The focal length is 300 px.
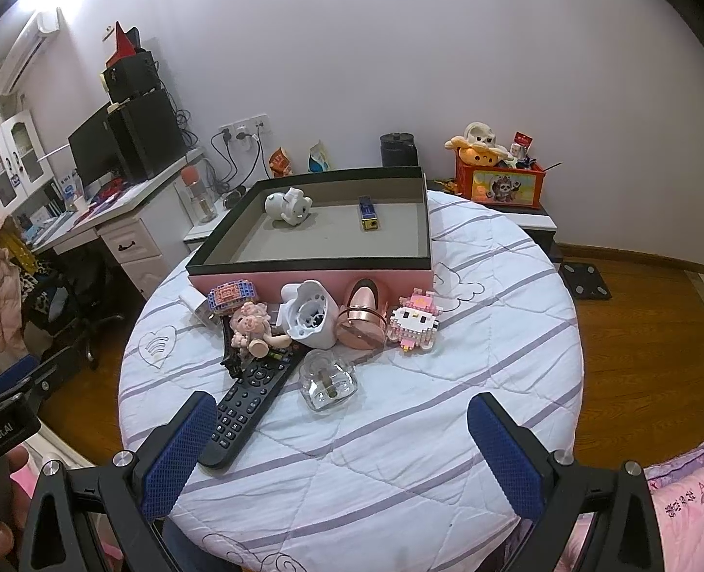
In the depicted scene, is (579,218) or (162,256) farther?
(579,218)

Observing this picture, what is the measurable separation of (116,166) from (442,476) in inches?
70.08

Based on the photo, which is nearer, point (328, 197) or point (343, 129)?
point (328, 197)

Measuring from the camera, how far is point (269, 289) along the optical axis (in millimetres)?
322

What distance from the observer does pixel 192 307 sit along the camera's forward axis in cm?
30.5

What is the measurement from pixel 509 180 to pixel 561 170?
437 mm

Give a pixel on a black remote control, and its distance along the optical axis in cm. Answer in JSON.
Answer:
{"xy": [248, 404], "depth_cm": 23.0}

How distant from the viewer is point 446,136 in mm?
1087

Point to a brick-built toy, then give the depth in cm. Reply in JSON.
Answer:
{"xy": [232, 295], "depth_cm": 27.9}

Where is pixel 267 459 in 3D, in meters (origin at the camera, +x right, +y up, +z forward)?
(-0.066, -0.136, 0.201)

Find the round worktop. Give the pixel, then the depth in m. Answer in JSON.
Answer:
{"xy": [443, 415], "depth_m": 0.210}

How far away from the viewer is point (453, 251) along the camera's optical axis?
0.355m

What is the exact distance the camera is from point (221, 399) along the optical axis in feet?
0.813

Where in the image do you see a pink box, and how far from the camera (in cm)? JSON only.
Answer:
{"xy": [307, 270], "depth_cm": 29.8}

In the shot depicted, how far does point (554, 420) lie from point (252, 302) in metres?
0.305

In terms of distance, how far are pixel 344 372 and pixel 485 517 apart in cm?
16.7

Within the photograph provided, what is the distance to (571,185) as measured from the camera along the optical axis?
108.8cm

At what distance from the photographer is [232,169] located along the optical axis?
1291 mm

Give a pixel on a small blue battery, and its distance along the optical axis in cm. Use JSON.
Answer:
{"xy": [368, 214], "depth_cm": 41.3}

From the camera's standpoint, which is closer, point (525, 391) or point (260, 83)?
point (525, 391)

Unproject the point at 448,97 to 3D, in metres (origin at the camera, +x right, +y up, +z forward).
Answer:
(0.385, 0.750, 0.974)

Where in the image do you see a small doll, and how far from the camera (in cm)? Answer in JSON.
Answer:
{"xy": [250, 329], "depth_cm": 24.9}

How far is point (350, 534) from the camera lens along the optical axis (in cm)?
15.1
